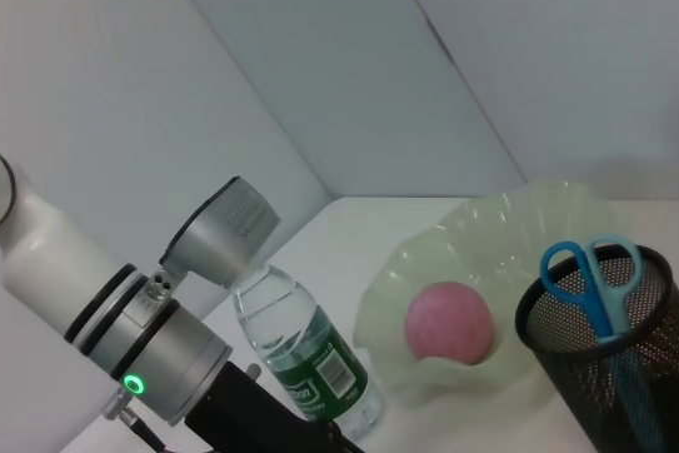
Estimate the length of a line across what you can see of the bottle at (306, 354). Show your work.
Real size: about 5.6 cm
Edges: (276, 377), (337, 331)
Size in pixels = sqrt((337 - 276)^2 + (377 - 331)^2) = 76 px
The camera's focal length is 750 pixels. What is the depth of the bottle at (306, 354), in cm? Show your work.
Distance = focal length * real size / size in pixels = 750 * 5.6 / 76 = 55.3 cm
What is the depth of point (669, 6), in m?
0.494
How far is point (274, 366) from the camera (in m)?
0.564
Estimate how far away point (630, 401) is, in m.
0.368
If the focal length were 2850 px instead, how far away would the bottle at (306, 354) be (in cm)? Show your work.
Distance = focal length * real size / size in pixels = 2850 * 5.6 / 76 = 210.0 cm
